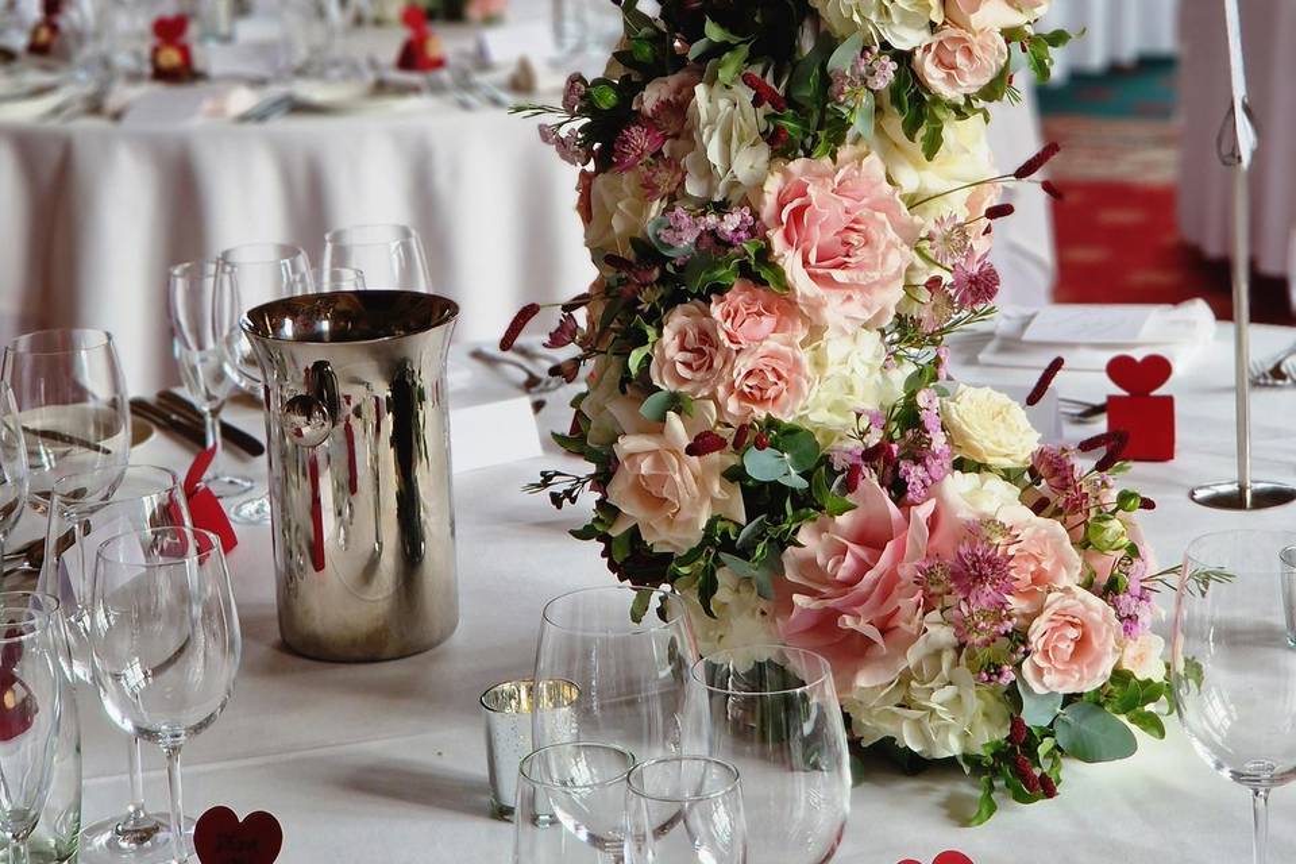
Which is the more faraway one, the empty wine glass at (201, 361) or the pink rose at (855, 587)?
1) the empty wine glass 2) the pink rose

1) the empty wine glass

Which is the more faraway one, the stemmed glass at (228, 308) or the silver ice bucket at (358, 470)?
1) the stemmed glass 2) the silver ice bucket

1) the stemmed glass

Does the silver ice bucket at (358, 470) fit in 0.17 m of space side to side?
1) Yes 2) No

1) Yes

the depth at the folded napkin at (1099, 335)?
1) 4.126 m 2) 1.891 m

2) 1.891 m

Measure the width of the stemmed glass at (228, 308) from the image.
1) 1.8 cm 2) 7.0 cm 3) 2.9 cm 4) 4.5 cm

2) 7.0 cm

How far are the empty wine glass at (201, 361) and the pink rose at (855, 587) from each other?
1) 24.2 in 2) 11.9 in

1) 24.2 in

